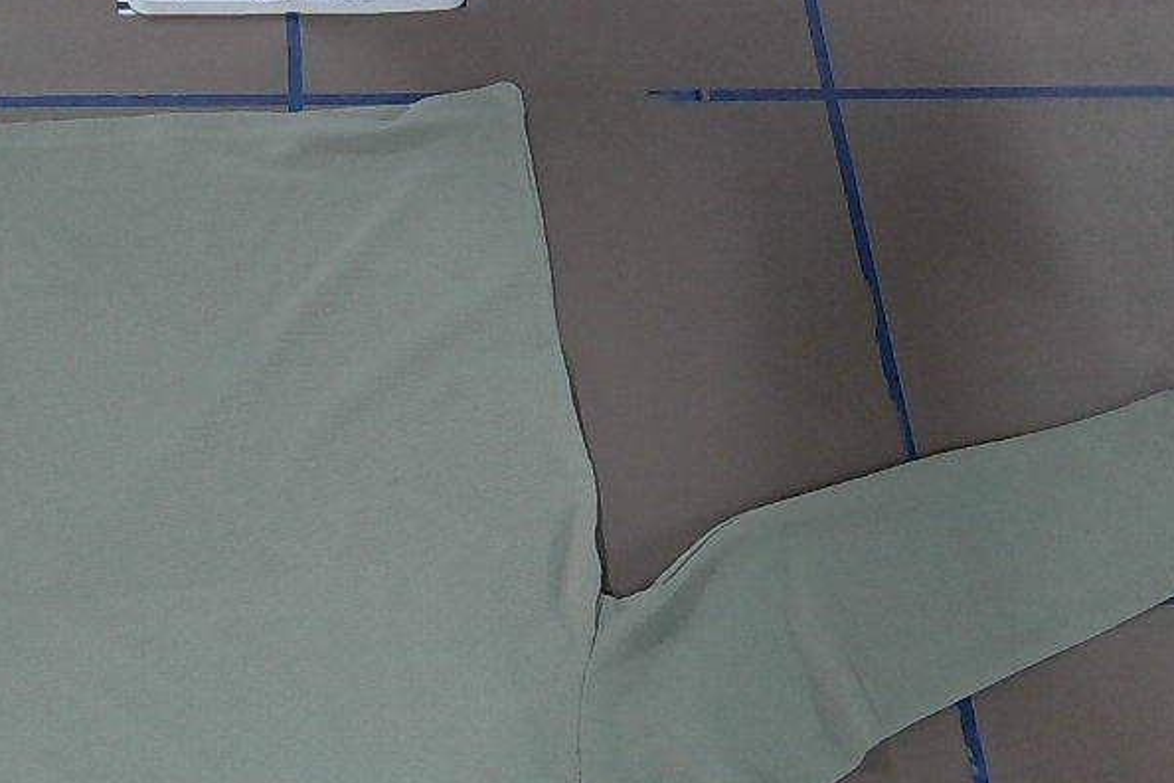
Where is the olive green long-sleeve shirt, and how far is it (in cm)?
(208, 667), 81.4 cm
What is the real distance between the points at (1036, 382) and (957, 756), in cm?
27.3
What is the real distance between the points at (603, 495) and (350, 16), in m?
0.42
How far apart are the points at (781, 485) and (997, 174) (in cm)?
31.8
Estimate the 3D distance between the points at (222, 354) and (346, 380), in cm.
8.5
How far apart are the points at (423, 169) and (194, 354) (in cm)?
21.7
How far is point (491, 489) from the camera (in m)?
0.87
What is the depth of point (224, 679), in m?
0.81
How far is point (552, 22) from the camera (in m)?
1.04
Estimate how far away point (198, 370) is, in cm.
89.8
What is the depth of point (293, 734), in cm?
80.2
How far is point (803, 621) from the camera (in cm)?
84.0
